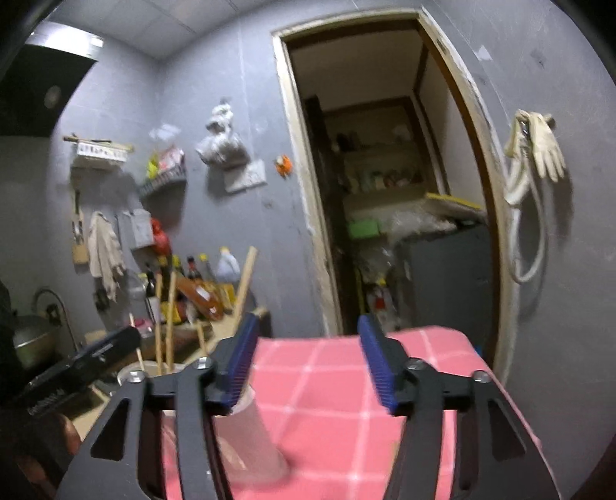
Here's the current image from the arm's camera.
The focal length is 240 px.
How far from the camera would you say the spot at pixel 229,418 is, in mm?
Answer: 146mm.
Point to any holder. Answer "N/A" if you can't see it.
Answer: 250,434
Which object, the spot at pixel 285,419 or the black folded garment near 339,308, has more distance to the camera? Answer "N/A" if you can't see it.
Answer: N/A
